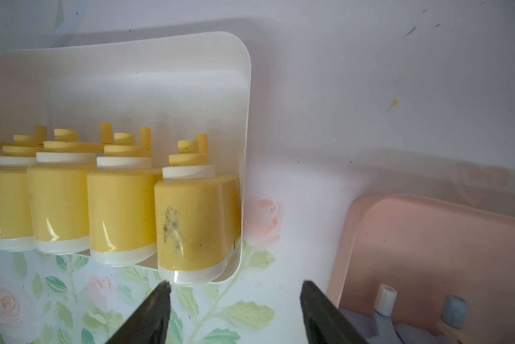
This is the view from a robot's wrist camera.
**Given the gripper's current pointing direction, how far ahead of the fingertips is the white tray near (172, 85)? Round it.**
0.15 meters.

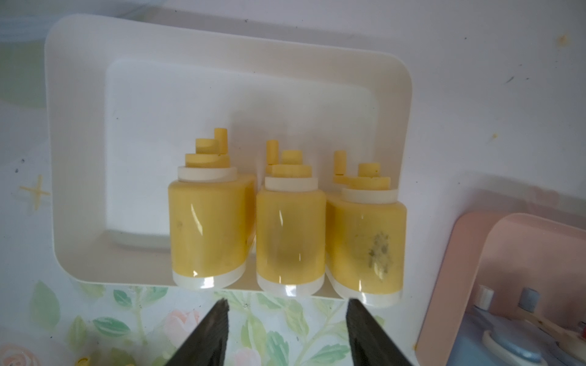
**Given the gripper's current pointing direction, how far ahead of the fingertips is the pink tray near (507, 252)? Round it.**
0.11 meters.

